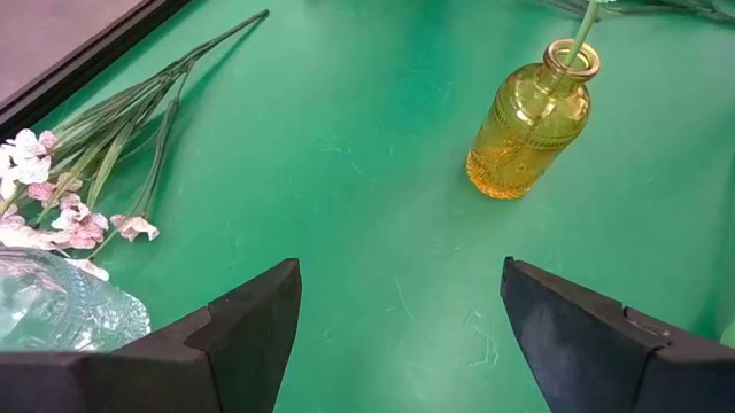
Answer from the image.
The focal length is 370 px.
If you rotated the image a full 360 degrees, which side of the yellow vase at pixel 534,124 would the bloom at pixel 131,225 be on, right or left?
left

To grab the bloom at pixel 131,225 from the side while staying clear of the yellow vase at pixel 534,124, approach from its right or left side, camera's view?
left

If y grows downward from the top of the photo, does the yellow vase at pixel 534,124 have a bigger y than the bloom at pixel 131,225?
no

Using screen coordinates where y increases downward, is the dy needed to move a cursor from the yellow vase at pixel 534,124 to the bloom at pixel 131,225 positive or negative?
positive

